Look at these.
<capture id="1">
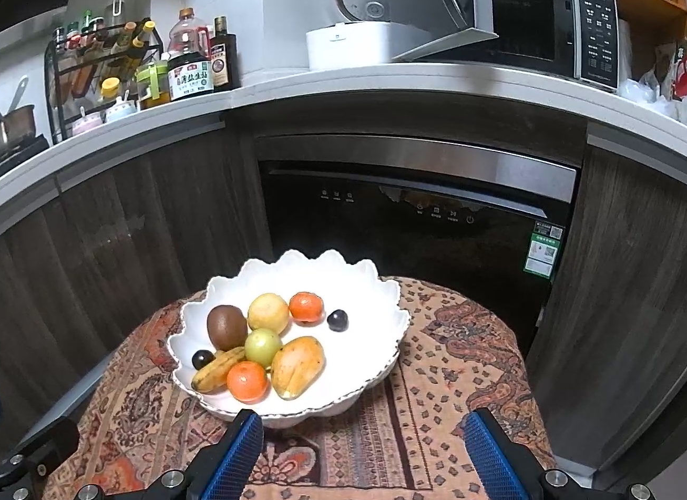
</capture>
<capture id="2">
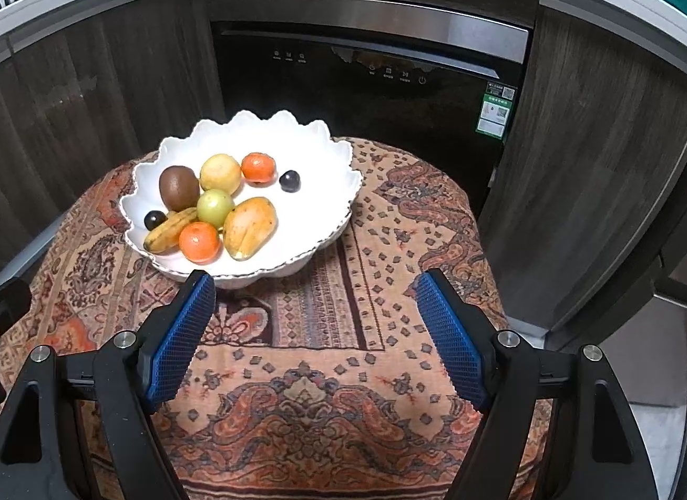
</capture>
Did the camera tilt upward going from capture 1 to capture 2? no
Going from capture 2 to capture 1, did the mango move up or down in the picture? down
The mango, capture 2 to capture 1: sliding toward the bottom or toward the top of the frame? toward the bottom
